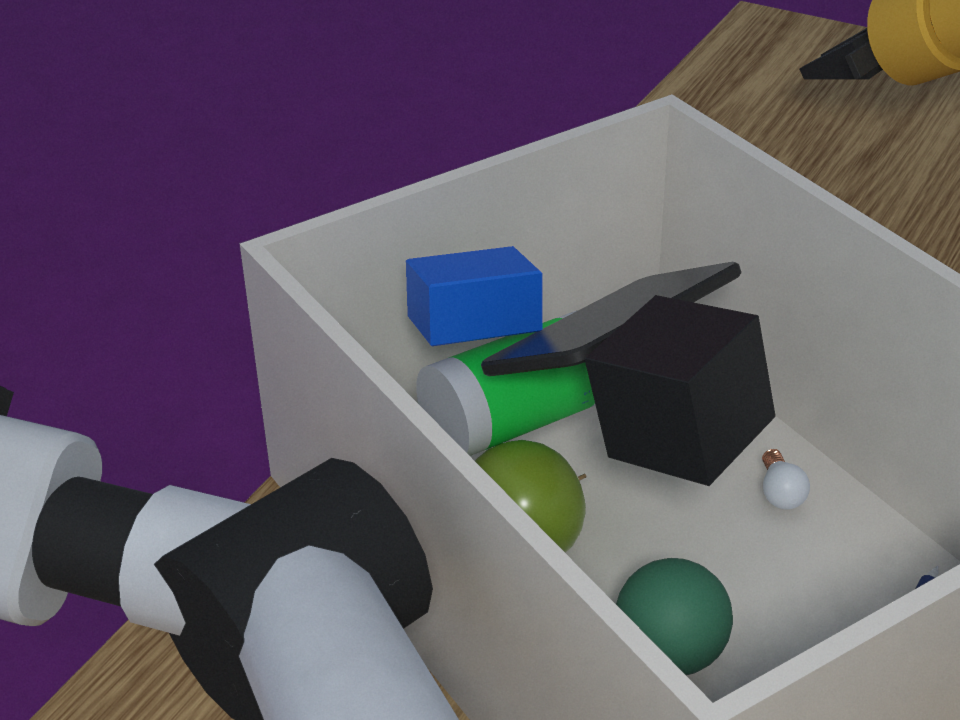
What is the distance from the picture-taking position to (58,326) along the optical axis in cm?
263.5

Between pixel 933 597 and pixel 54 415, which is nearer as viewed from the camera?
pixel 933 597

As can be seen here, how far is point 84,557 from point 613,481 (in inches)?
13.76

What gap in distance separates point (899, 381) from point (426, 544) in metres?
0.29

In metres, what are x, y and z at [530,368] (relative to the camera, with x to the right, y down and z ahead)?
(0.026, 0.004, 0.798)

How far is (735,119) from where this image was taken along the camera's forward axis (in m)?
1.30

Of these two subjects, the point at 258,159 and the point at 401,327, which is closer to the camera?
the point at 401,327

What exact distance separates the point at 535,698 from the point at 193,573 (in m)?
0.17

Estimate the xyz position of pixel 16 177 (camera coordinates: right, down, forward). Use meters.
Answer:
(-0.902, -0.355, 3.028)

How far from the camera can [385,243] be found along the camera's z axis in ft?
2.94

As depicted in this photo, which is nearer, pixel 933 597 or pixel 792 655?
pixel 933 597

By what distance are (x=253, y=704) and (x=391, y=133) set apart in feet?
8.34

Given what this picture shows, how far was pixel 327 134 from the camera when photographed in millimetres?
3139

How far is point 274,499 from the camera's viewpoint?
69.9 centimetres

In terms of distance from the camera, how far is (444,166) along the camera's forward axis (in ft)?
9.95

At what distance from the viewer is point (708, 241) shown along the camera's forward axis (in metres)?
0.98

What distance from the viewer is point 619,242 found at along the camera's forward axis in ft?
3.30
